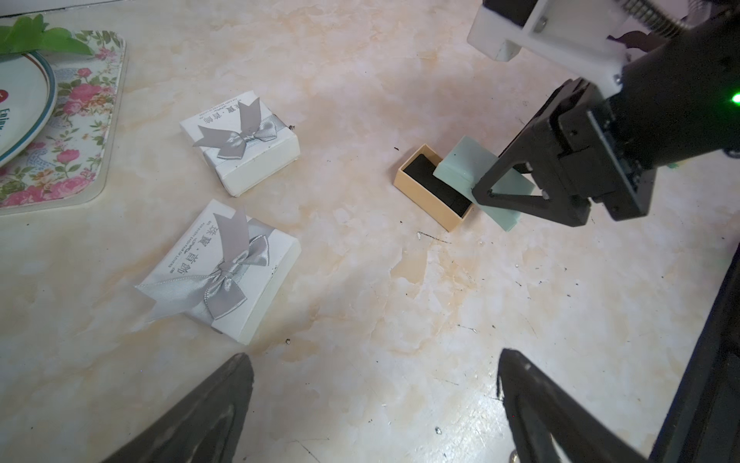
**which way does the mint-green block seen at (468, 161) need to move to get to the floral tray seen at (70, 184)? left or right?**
left

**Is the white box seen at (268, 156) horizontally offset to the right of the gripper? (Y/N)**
N

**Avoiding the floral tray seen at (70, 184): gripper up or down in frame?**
down

